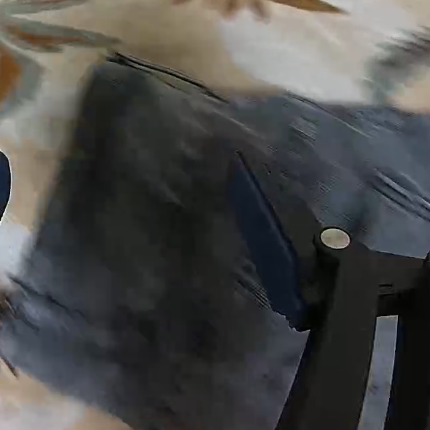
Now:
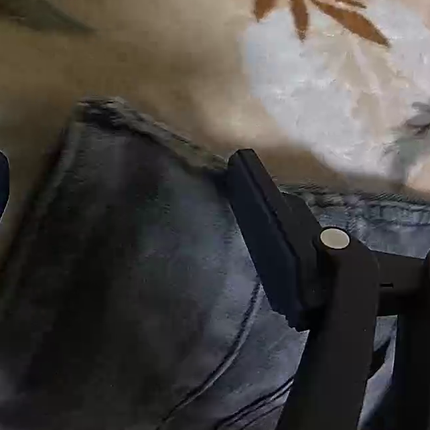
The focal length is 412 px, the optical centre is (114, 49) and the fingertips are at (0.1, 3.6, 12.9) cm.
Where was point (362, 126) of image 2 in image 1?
[331, 70]
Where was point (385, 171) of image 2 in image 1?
[366, 99]
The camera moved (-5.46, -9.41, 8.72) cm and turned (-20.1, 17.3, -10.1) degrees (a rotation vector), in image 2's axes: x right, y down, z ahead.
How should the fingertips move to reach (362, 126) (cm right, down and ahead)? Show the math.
Match in image 1: (331, 70)
Lens distortion: noticeable, but triangulation still works here
Corrected for the turn = (331, 70) rotated by (20.1, -17.3, 10.1) degrees = (200, -48)
Shift in y = -48 - 126 = -174 px
Pixels from centre = -48 - 49 = -97 px
Depth = (focal length * move down - pixels from centre * move ahead) / shift = (412 * (-9.41) - (-97) * 8.72) / (-174) = (-3876.92 - (-845.84)) / (-174) = -3031.08 / (-174) = 17.4 cm
Right of the camera ≈ 12.3 cm
Down from the camera ≈ 3.8 cm
From the fingertips = (right, down, depth) - fingertips = (12.3, 3.8, 17.4) - (0.1, 3.6, 12.9) = (12.2, 0.2, 4.5) cm
Between the fingers? no
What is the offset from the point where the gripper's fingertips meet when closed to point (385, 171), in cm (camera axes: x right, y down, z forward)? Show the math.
Match in image 1: (366, 99)
Lens distortion: noticeable, but triangulation still works here
Corrected for the turn = (366, 99) rotated by (20.1, -17.3, 10.1) degrees = (219, -16)
Shift in y = -16 - 171 = -187 px
Pixels from centre = -16 - 49 = -65 px
Depth = (focal length * move down - pixels from centre * move ahead) / shift = (412 * (-9.41) - (-65) * 8.72) / (-187) = (-3876.92 - (-566.8)) / (-187) = -3310.12 / (-187) = 17.7 cm
Right of the camera ≈ 14.4 cm
Down from the camera ≈ 6.5 cm
From the fingertips = (right, down, depth) - fingertips = (14.4, 6.5, 17.7) - (0.1, 3.6, 12.9) = (14.3, 2.9, 4.8) cm
Between the fingers? no
